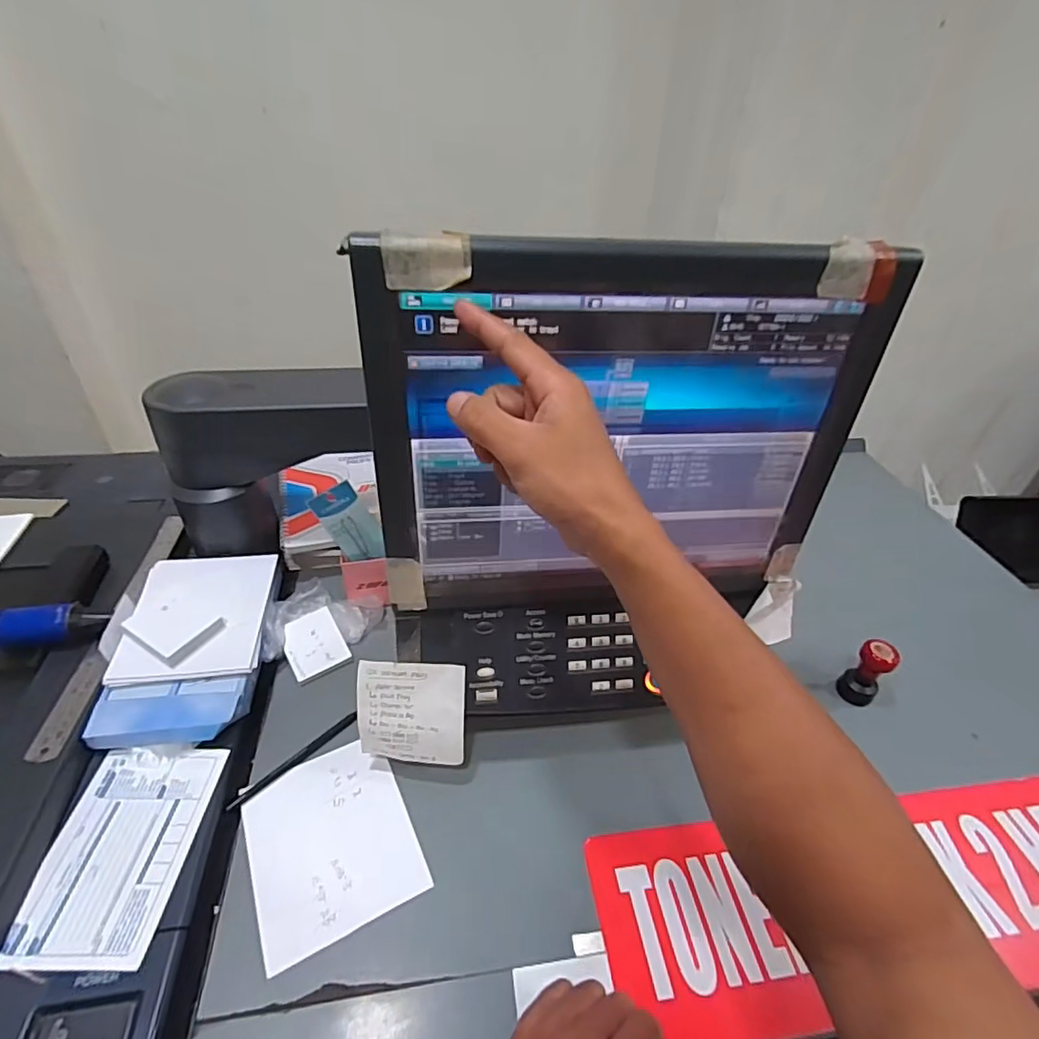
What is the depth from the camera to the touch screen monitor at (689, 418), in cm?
41.9
